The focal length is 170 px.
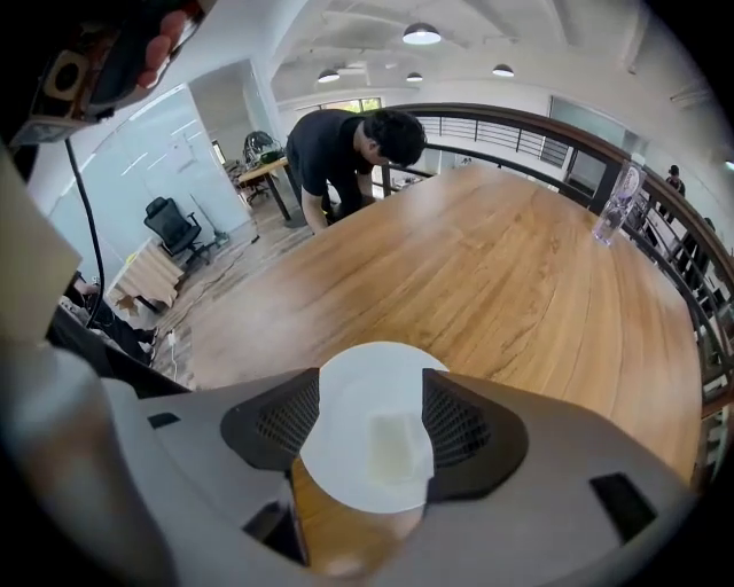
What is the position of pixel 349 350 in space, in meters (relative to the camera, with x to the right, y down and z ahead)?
(-0.020, 0.061, 0.160)

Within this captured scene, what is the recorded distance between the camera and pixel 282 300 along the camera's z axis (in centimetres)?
22.9

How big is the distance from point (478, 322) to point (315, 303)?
0.197 meters

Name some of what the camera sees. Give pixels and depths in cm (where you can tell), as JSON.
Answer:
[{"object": "plate", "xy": [344, 384], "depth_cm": 14.7}, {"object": "food", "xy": [396, 447], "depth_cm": 11.4}, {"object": "clear bottle", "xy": [617, 204]}, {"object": "wooden bench", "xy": [494, 268], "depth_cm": 21.0}]

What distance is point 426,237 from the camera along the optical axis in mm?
266

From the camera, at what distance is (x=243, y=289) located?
25.5cm

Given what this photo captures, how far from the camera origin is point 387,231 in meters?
0.291

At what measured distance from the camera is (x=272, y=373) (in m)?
0.168

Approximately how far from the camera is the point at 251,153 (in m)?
1.239

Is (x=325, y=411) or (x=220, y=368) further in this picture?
(x=220, y=368)

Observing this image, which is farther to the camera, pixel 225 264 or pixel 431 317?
pixel 225 264

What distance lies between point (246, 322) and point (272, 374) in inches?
3.72

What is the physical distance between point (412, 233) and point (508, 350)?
21.7 cm

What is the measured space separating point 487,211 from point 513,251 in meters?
0.122

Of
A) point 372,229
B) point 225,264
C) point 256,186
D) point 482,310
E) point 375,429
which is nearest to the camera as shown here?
point 375,429

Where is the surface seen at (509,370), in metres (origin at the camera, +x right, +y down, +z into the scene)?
(0.139, 0.083, 0.135)

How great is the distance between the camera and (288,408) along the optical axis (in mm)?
63

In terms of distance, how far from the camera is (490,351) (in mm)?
151
